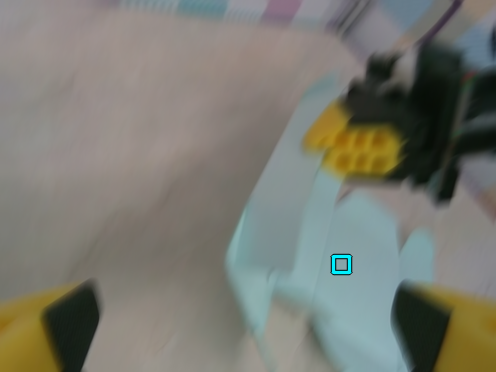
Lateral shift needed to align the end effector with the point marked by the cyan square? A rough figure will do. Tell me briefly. Probably 10 cm right.
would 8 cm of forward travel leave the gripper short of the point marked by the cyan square Yes.
